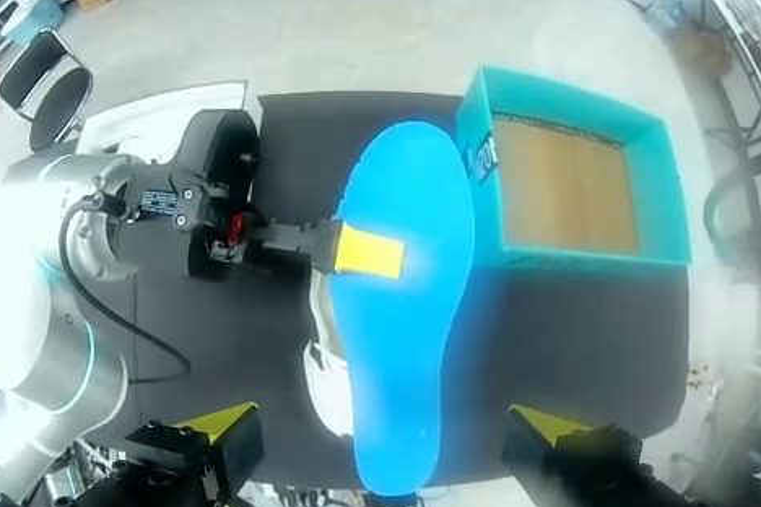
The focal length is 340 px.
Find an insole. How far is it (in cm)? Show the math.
Location: (407, 194)
Edges: (333, 300), (454, 314)
Span in pixels = √((454 - 333)² + (314 - 300)²) = 122 px
Actual span ≈ 7.3 cm
Depth = focal length · actual span / span in pixels = 340 · 7.3 / 122 = 20.3 cm
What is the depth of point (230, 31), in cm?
130.0
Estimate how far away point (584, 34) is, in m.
1.498
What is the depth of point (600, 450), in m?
0.068
